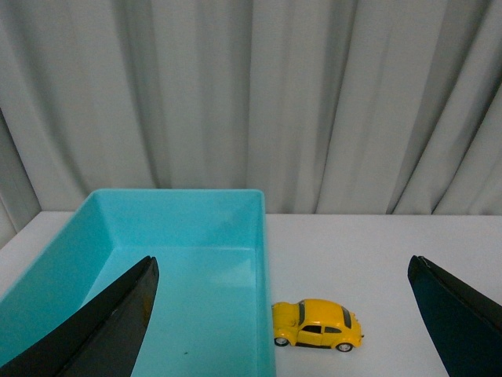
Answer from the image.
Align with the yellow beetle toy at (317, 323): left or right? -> right
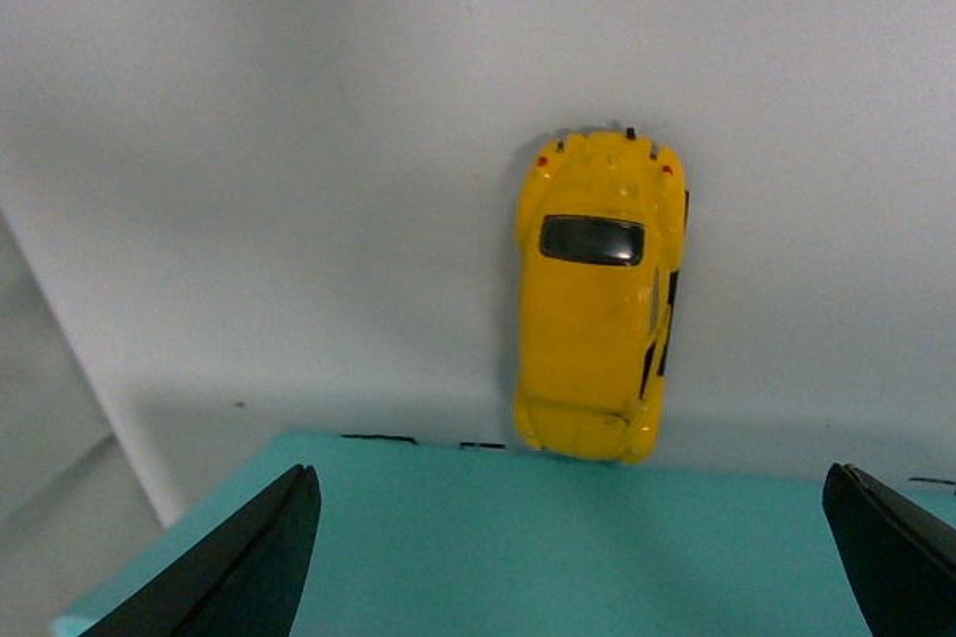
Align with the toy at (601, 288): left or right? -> right
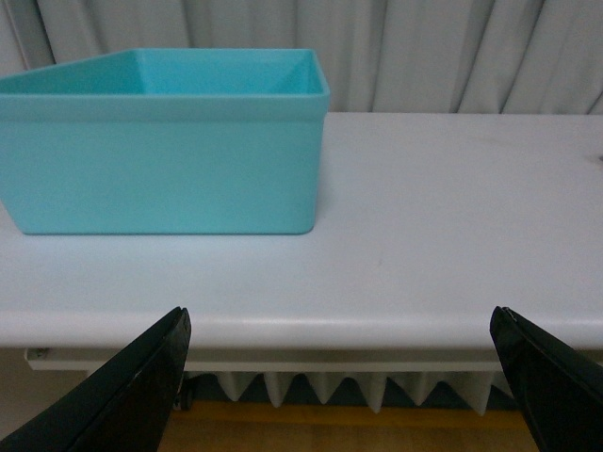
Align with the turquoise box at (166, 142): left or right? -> left
